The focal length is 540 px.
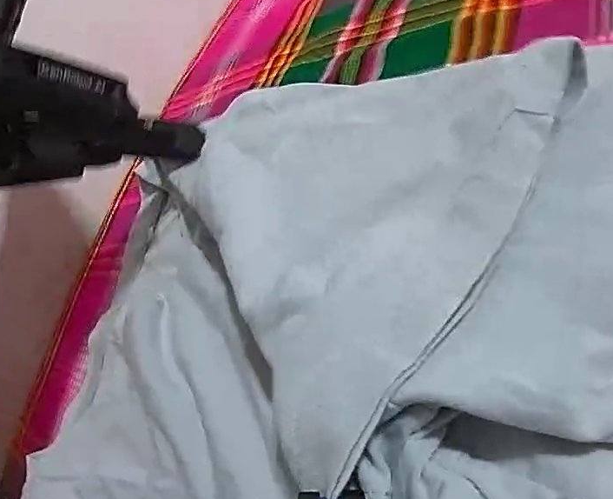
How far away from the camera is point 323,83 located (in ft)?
0.90

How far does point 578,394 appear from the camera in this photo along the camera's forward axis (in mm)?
109

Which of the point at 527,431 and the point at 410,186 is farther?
the point at 410,186

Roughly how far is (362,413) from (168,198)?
0.20 m

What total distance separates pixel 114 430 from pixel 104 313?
0.313 ft

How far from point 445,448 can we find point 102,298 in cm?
26.5

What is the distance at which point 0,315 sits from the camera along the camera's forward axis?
0.35 meters

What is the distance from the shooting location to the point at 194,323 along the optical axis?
8.75 inches

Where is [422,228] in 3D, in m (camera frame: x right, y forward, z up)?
(0.036, 0.166, 0.007)

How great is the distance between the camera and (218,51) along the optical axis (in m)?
0.42

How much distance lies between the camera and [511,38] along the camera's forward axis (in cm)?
19.7

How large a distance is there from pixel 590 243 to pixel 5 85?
8.21 inches

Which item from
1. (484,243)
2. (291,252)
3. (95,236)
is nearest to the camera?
(484,243)

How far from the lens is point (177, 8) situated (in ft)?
1.52

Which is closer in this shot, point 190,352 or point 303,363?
point 303,363

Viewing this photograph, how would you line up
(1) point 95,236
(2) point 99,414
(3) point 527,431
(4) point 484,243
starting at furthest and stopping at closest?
(1) point 95,236
(2) point 99,414
(4) point 484,243
(3) point 527,431

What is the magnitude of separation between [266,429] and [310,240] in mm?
68

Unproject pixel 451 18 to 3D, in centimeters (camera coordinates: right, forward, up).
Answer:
(6.5, 23.0, 11.2)

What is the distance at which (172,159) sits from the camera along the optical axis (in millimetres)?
272

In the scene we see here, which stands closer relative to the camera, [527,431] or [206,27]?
[527,431]

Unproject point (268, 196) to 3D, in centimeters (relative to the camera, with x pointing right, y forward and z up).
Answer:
(-1.5, 21.8, 2.2)

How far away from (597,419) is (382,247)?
0.09 m

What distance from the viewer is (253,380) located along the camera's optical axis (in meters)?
0.19
